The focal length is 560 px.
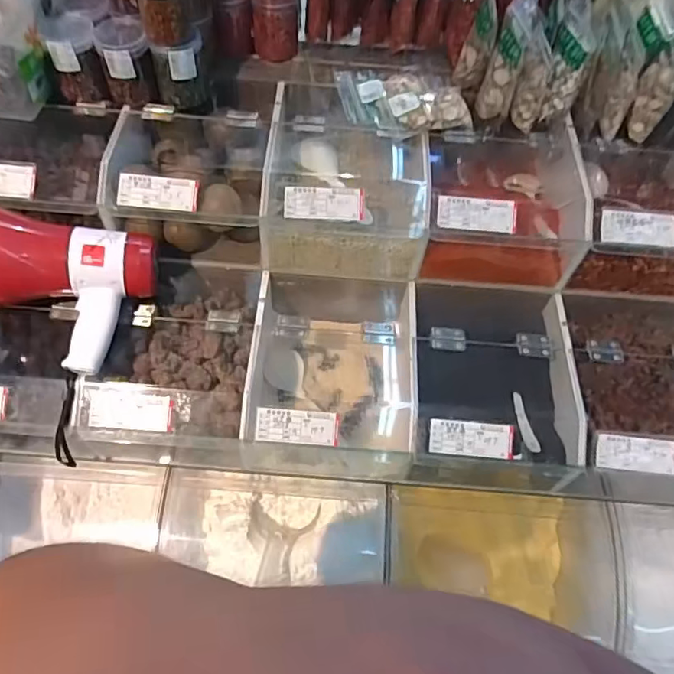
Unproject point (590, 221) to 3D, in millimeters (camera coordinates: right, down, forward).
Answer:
(310, -141, 701)

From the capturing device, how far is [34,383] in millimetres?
654

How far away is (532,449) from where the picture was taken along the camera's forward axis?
668 millimetres

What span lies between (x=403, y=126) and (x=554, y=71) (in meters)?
0.19

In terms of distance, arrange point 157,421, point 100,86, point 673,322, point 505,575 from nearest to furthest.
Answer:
point 157,421 < point 100,86 < point 673,322 < point 505,575

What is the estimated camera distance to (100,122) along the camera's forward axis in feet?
2.50

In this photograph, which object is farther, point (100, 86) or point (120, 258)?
point (100, 86)

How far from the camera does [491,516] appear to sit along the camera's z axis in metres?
0.98

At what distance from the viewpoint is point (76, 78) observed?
704 mm

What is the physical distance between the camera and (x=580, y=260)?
71.7 centimetres

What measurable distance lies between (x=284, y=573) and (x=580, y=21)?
817 mm

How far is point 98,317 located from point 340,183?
36.9 cm

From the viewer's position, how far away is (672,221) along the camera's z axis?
687 mm

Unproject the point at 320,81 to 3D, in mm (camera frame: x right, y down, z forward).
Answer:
(-24, -358, 795)

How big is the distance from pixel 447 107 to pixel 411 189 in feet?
0.36

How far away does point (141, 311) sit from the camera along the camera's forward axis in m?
0.70

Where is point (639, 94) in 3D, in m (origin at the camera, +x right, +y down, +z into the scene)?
(0.388, -0.311, 0.741)

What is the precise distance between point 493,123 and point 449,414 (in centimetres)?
38.1

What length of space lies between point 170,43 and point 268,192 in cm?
20.7

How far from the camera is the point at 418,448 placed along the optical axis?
651mm

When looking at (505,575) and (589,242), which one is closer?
(589,242)

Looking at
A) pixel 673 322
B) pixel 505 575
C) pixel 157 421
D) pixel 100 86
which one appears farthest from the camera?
pixel 505 575

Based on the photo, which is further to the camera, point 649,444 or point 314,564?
point 314,564
